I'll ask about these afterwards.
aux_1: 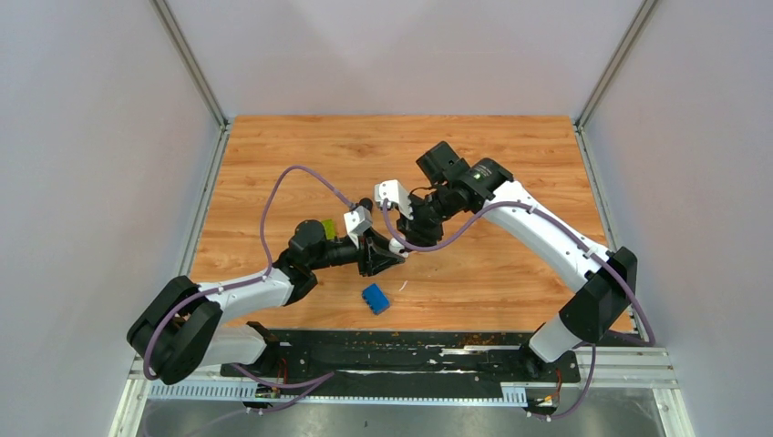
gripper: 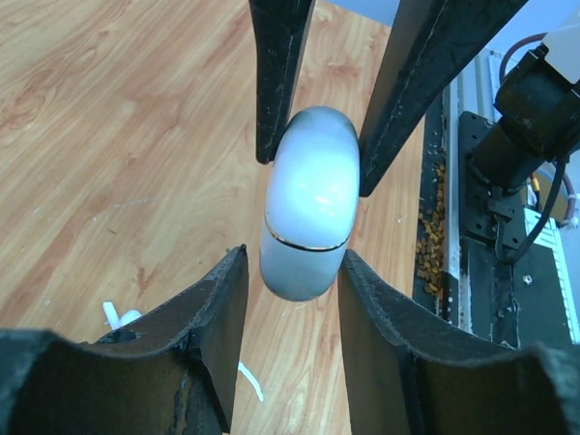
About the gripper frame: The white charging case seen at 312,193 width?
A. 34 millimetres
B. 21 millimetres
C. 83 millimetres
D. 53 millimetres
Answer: B
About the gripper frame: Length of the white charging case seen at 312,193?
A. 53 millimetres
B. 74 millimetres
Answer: A
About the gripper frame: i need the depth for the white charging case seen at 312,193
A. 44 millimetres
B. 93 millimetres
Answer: B
